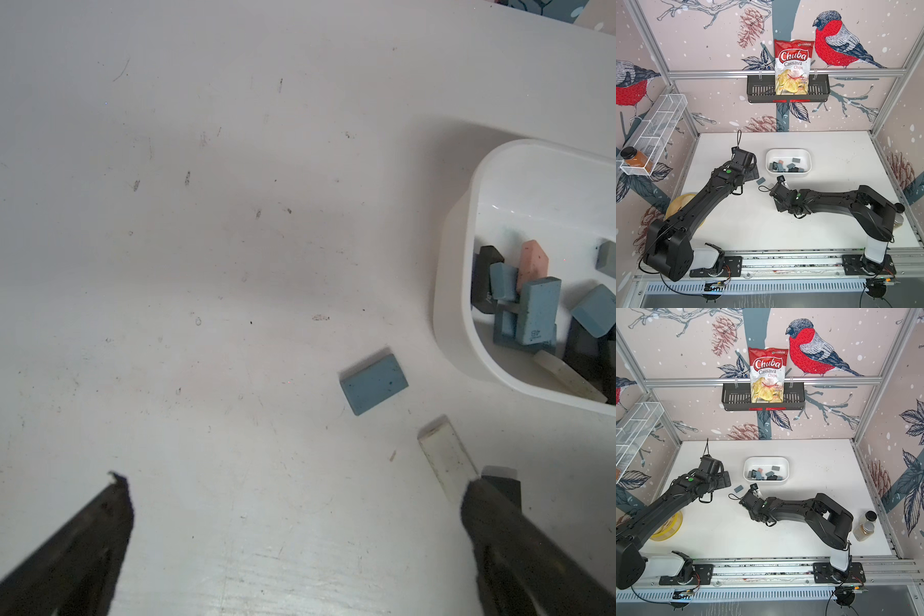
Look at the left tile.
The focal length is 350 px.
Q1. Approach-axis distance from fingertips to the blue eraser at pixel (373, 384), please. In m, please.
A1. 0.135 m

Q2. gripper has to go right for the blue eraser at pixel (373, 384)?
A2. yes

